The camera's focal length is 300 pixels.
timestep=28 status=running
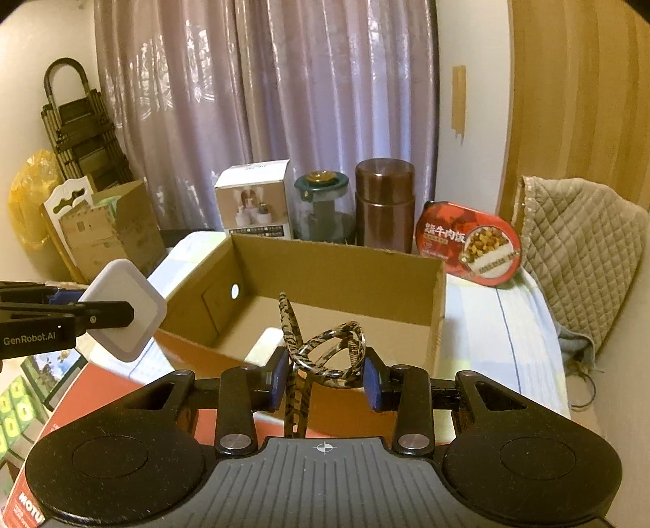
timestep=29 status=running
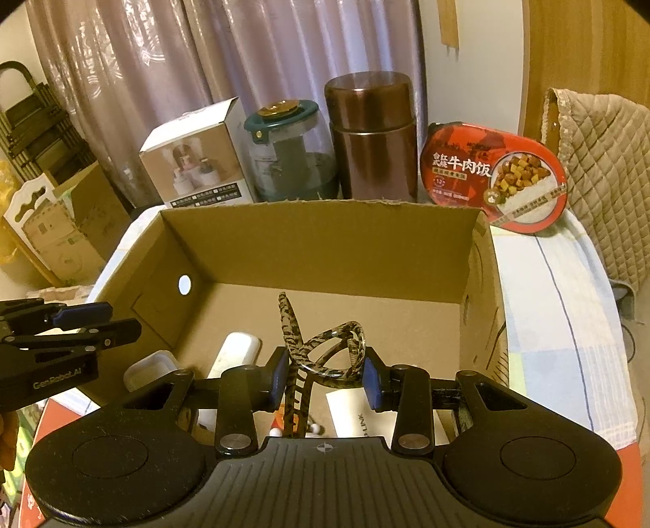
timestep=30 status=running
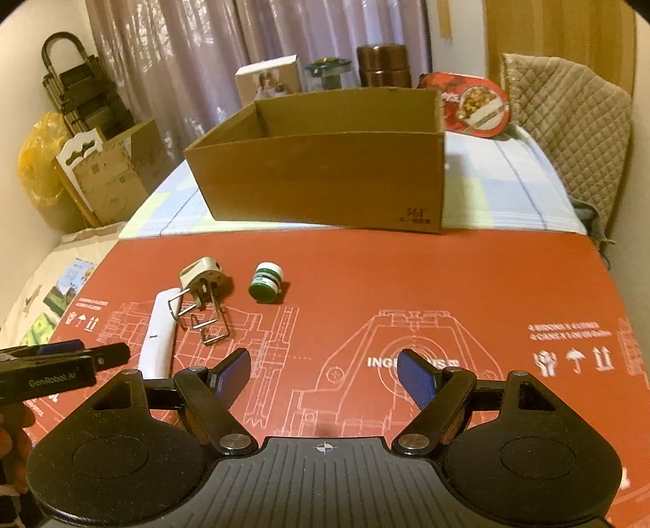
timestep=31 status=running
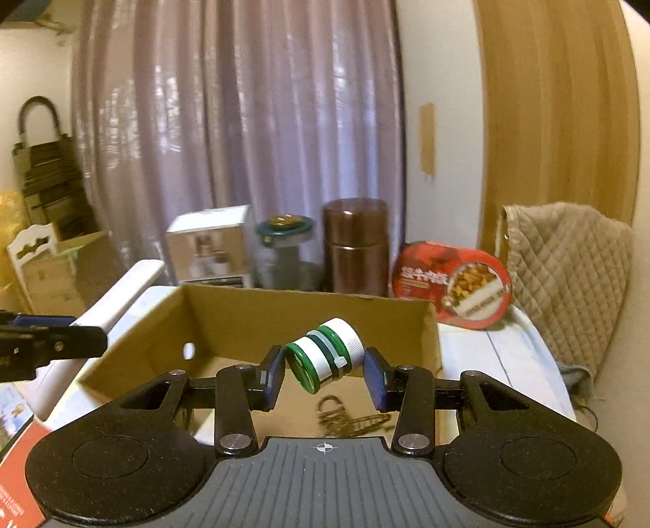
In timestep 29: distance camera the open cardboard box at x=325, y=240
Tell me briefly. I'd estimate 28.1 cm.
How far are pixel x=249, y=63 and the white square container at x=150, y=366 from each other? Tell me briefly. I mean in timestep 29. I get 119.2 cm.
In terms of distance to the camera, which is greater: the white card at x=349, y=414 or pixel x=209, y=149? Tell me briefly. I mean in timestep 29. Pixel x=209, y=149 lies farther out.
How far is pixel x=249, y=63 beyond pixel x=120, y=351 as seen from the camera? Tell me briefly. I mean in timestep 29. Something like 70.6 cm.
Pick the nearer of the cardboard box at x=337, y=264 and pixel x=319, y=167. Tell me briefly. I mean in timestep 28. The cardboard box at x=337, y=264, it seems.
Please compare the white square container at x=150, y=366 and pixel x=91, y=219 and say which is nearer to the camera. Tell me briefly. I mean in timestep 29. The white square container at x=150, y=366 sits closer.
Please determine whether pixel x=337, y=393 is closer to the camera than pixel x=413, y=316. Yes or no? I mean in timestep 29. Yes
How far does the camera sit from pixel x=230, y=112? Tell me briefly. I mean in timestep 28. I'd estimate 129.5 cm.
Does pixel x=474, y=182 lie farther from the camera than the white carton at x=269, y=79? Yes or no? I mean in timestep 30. No
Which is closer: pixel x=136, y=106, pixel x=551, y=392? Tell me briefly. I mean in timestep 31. I'd say pixel x=551, y=392.
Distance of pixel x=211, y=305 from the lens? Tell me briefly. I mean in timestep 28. 44.4 cm or so.
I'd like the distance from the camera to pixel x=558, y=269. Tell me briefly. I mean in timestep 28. Maybe 51.7 cm.
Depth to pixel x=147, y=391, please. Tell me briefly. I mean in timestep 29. The camera is 7.4 cm from pixel x=147, y=391.
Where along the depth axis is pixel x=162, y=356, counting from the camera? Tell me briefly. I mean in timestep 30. That's 27.2 cm.
